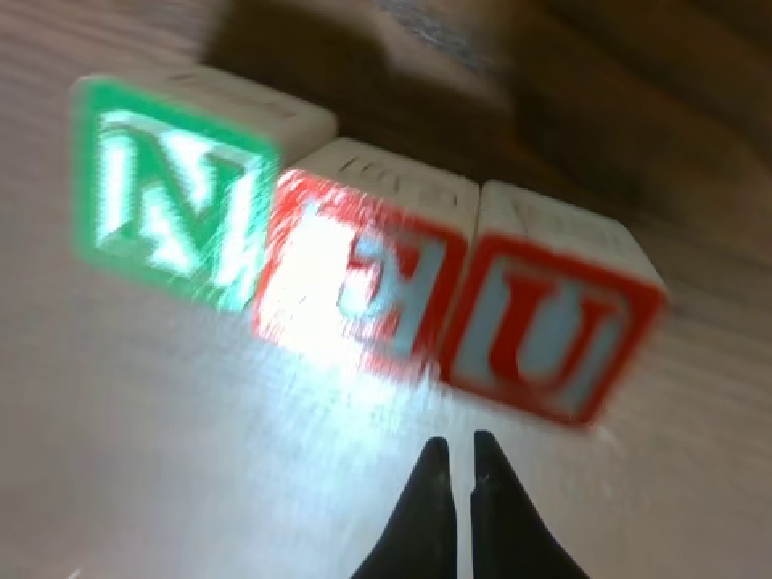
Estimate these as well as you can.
- Width of the cube at pixel (190, 135) greater than 4.7 centimetres? Write 1 for yes and 0 for no.
- 0
- Depth to the cube at pixel (190, 135), please.
- 7.3 centimetres
